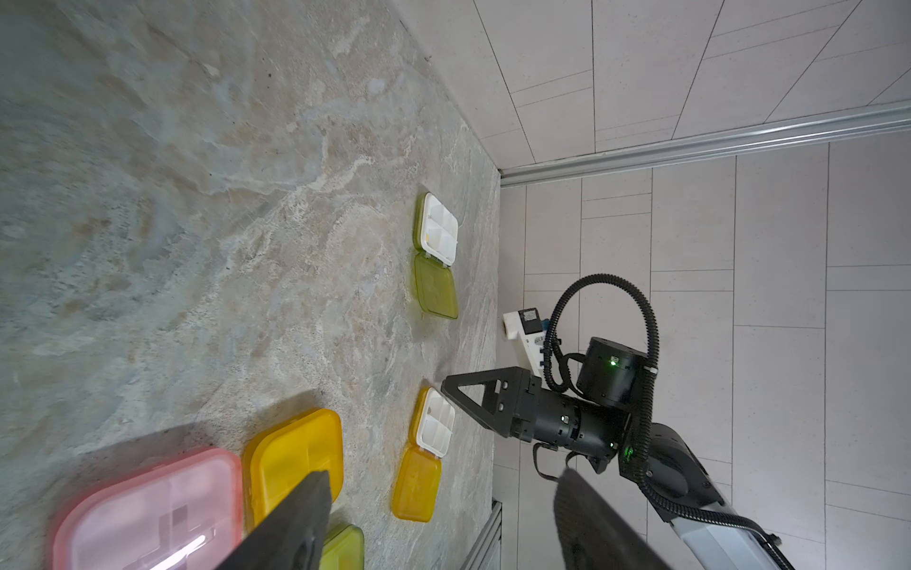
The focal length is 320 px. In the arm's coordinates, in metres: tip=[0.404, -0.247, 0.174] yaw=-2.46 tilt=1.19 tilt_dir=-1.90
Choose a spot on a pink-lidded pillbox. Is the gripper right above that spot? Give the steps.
Pink-lidded pillbox: pixel (162, 519)
Spot straight below the gripper: (166, 413)
Gap right in the picture ≈ 0.000 m
Gap up in the picture ≈ -0.049 m
Picture right, in the arm's axes = (cos(yaw), sin(yaw)) = (cos(-2.46), sin(-2.46)) = (-0.777, -0.630)
Picture up, in the arm's axes = (-sin(yaw), cos(yaw)) = (0.630, -0.777)
Move = gap right * picture right + gap up * picture up = 0.000 * (-0.777, -0.630) + (-0.049) * (0.630, -0.777) = (-0.031, 0.038) m
New position = tip + move = (0.404, -0.247) + (-0.031, 0.038) = (0.373, -0.209) m
Distance to move = sqrt((-0.031)^2 + 0.038^2) = 0.049 m
Lined up (within 0.02 m)? 0.049 >= 0.02, so no
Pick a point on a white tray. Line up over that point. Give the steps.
White tray: pixel (438, 220)
Spot straight below the gripper: (166, 413)
Gap right in the picture ≈ 0.267 m
Gap up in the picture ≈ 0.156 m
Picture right, in the arm's axes = (cos(yaw), sin(yaw)) = (cos(-2.46), sin(-2.46)) = (-0.777, -0.630)
Picture up, in the arm's axes = (-sin(yaw), cos(yaw)) = (0.630, -0.777)
Move = gap right * picture right + gap up * picture up = 0.267 * (-0.777, -0.630) + 0.156 * (0.630, -0.777) = (-0.109, -0.289) m
New position = tip + move = (0.404, -0.247) + (-0.109, -0.289) = (0.295, -0.536) m
Distance to move = sqrt((-0.109)^2 + (-0.289)^2) = 0.309 m
Lined up before moving (within 0.02 m)? 0.309 >= 0.02, so no
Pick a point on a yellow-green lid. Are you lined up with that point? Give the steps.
Yellow-green lid: pixel (434, 281)
Spot straight below the gripper: (166, 413)
Gap right in the picture ≈ 0.278 m
Gap up in the picture ≈ 0.084 m
Picture right, in the arm's axes = (cos(yaw), sin(yaw)) = (cos(-2.46), sin(-2.46)) = (-0.777, -0.630)
Picture up, in the arm's axes = (-sin(yaw), cos(yaw)) = (0.630, -0.777)
Move = gap right * picture right + gap up * picture up = 0.278 * (-0.777, -0.630) + 0.084 * (0.630, -0.777) = (-0.163, -0.240) m
New position = tip + move = (0.404, -0.247) + (-0.163, -0.240) = (0.241, -0.487) m
Distance to move = sqrt((-0.163)^2 + (-0.240)^2) = 0.290 m
Lined up (within 0.02 m)? 0.290 >= 0.02, so no
